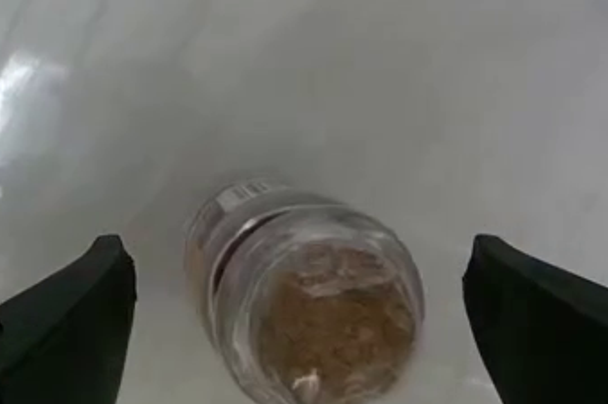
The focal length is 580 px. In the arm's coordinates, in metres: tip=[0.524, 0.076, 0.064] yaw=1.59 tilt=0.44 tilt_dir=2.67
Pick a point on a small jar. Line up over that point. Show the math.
Small jar: at (310, 307)
Spot straight below the gripper: (298, 268)
Gap right in the picture ≈ -0.003 m
Gap up in the picture ≈ -0.004 m
Picture right, in the arm's axes = (cos(yaw), sin(yaw)) = (cos(1.59), sin(1.59)) = (-0.019, 1.000)
Picture up, in the arm's axes = (-sin(yaw), cos(yaw)) = (-1.000, -0.019)
Move = gap right × picture right + gap up × picture up = -0.003 × (-0.019, 1.000) + (-0.004) × (-1.000, -0.019) = (0.004, -0.003) m
Goal = tip + move = (0.524, 0.076) + (0.004, -0.003) = (0.528, 0.073) m
Distance to move = √(0.004² + (-0.003)²) = 0.005 m
Lined up to begin with (within 0.02 m)? 0.005 < 0.02, so yes
